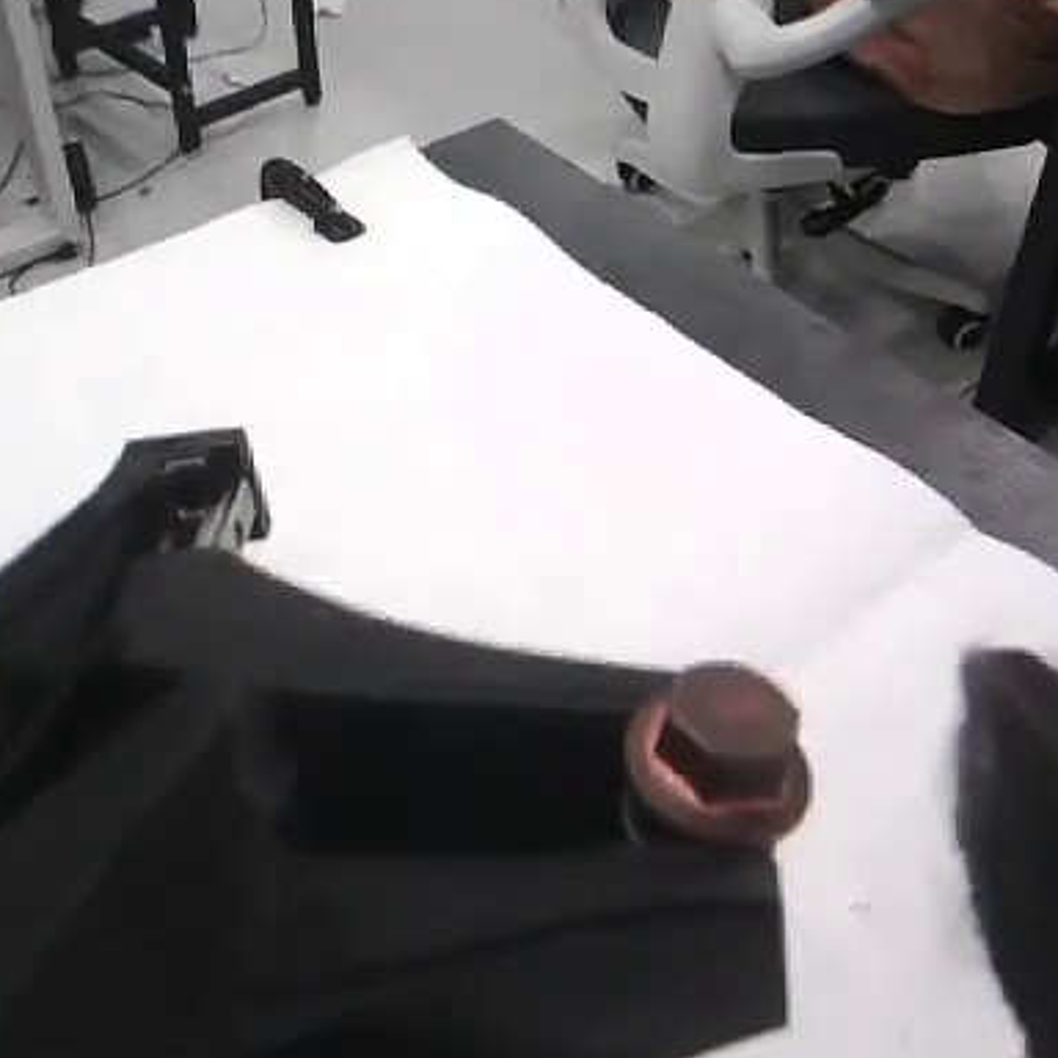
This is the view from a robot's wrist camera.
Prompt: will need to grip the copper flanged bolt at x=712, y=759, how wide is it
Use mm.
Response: Something like 20mm.

